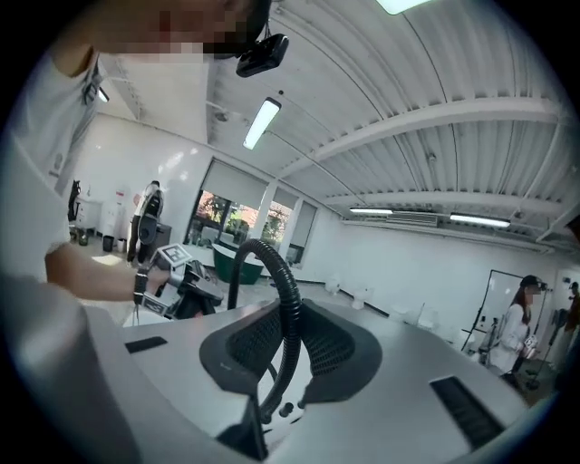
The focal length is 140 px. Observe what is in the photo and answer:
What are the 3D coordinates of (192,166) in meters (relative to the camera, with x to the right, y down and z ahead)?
(-2.311, -1.568, 2.552)

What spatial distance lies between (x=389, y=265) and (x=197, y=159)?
5700mm

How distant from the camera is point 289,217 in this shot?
162.29 inches

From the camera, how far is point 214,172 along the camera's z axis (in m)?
2.94

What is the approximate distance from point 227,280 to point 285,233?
211.3 centimetres

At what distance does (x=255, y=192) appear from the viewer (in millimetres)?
3528

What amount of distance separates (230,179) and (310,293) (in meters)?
3.77

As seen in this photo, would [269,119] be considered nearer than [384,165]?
Yes

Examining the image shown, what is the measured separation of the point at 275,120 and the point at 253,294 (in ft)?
10.45

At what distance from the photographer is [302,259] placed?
4.54 metres

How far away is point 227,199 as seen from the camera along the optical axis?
3.22 metres

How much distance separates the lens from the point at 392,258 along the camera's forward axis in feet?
11.13

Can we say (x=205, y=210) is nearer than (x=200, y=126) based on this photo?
No

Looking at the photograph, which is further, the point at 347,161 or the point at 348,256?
the point at 348,256

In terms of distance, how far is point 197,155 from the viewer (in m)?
2.55

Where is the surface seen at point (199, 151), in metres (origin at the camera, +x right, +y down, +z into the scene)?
(-2.183, -1.937, 2.564)

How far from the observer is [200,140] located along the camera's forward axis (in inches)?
93.66
